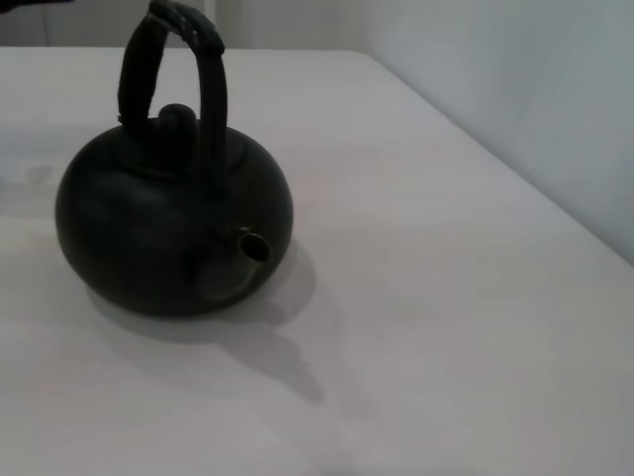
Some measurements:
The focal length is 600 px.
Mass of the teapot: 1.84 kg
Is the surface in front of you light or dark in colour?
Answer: Light
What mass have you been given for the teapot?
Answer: 1.84 kg
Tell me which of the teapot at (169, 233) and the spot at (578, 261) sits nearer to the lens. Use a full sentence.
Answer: Of the teapot at (169, 233) and the spot at (578, 261), the lower depth value goes to the teapot at (169, 233).
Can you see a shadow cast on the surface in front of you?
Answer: Yes
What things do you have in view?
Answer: A dark teapot, a white surface and a pale wall
